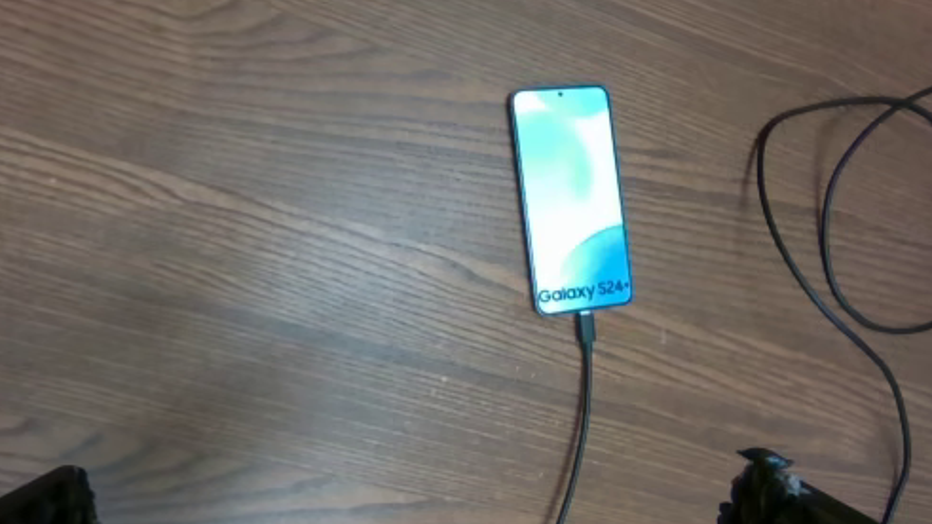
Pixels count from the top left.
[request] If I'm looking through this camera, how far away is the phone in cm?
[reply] 42.9
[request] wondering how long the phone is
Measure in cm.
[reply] 15.7
